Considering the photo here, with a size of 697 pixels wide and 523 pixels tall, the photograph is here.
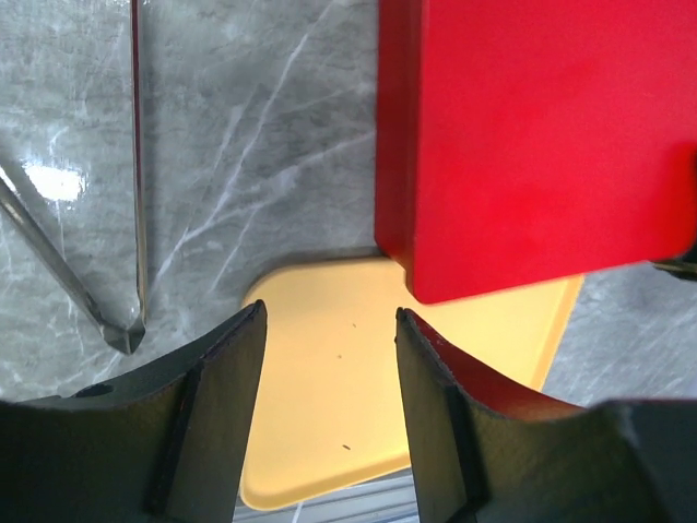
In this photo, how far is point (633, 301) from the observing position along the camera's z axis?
0.470 meters

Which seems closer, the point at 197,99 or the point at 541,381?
the point at 197,99

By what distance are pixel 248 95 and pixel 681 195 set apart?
270mm

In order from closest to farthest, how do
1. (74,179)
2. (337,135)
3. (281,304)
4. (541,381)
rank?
(74,179), (337,135), (281,304), (541,381)

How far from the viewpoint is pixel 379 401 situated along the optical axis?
14.07 inches

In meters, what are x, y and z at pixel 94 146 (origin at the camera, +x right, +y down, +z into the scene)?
(-0.119, -0.054, 0.198)

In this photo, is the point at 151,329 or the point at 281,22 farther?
the point at 151,329

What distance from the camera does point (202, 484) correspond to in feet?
0.287

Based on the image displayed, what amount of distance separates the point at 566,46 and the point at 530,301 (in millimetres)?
241

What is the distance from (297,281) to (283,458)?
0.161 m

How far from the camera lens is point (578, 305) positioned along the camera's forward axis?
1.399 feet

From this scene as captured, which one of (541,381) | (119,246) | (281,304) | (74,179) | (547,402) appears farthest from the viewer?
(541,381)

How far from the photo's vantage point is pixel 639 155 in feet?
0.797

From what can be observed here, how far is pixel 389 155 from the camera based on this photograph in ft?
0.777

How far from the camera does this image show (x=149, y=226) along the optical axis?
0.734 feet

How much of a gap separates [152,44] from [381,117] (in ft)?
0.394

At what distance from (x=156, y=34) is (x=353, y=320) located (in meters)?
0.206

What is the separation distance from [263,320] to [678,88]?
256 millimetres

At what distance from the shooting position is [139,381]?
0.081 meters

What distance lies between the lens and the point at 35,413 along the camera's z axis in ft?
0.137

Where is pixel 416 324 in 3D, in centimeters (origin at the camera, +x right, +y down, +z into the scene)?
(1.9, 1.8, 12.1)

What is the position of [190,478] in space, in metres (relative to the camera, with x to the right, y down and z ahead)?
(-0.030, 0.041, 0.080)

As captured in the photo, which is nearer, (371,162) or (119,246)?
(119,246)
